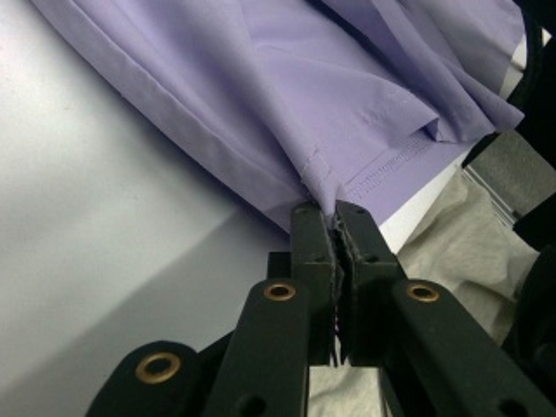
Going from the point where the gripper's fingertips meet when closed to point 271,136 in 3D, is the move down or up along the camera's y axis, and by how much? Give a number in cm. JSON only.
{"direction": "up", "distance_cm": 3.2}

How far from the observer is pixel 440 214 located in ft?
0.948

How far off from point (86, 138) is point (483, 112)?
19.7cm

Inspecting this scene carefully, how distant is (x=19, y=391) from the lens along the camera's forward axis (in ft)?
0.305

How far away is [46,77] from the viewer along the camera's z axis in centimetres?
13.4

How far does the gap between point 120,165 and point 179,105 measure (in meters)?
0.032

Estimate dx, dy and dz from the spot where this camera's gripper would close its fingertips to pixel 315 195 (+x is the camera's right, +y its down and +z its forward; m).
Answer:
(-0.003, -0.012, 0.003)

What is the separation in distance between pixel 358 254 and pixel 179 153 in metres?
0.080

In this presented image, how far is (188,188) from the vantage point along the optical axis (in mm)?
136

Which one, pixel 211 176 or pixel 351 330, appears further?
pixel 211 176

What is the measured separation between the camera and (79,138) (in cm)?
12.8

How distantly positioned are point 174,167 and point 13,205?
0.049m

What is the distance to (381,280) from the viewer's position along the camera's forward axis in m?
0.077

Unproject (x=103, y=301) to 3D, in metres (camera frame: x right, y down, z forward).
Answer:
(-0.050, 0.026, 0.109)

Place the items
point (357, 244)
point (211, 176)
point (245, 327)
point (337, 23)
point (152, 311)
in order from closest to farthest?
point (245, 327) < point (357, 244) < point (152, 311) < point (211, 176) < point (337, 23)

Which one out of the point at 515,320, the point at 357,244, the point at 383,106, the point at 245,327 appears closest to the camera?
the point at 245,327

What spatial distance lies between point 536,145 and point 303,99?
1429 millimetres

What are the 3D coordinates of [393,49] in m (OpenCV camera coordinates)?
(0.064, -0.088, 0.207)

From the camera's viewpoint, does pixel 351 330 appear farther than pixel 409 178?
No

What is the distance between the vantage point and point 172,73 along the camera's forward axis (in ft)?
0.398

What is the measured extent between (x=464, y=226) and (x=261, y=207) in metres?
0.226

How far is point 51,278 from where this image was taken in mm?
107

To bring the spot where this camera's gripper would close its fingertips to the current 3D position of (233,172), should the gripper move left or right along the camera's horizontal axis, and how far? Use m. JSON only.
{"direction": "left", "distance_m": 0.028}

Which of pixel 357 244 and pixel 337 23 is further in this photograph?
pixel 337 23

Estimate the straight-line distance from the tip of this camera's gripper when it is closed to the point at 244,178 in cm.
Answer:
3.1

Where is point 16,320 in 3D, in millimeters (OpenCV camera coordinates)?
(-67, 29, 99)

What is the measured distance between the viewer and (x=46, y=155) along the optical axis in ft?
0.398
